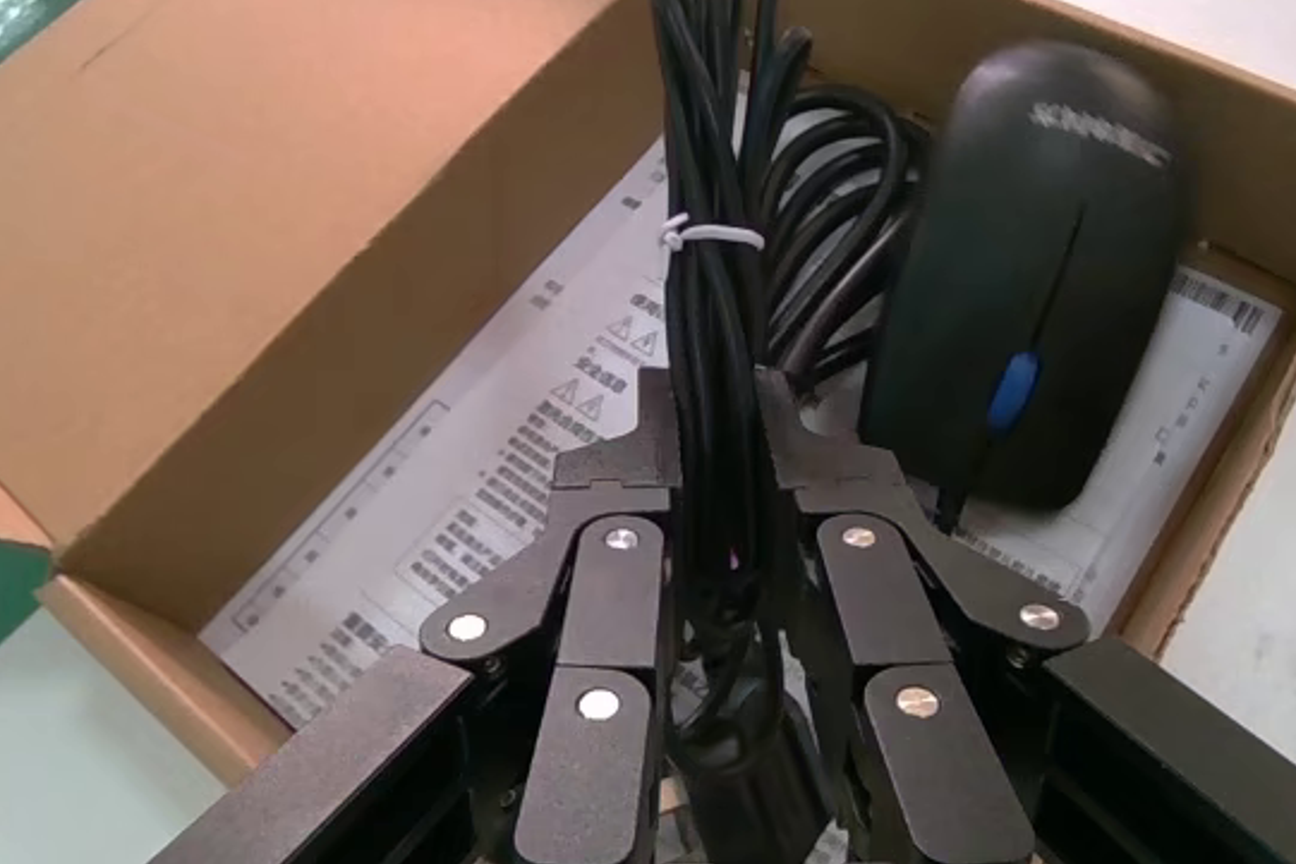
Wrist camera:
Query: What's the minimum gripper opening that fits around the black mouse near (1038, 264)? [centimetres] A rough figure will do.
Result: 5 cm
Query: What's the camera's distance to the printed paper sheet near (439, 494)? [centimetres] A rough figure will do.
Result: 27 cm
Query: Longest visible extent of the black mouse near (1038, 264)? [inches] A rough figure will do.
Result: 4 in
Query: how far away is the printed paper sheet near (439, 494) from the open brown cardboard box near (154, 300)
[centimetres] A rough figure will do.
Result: 9 cm
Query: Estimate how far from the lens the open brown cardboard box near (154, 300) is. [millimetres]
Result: 259 mm
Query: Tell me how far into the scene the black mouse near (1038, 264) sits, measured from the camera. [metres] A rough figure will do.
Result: 0.21 m
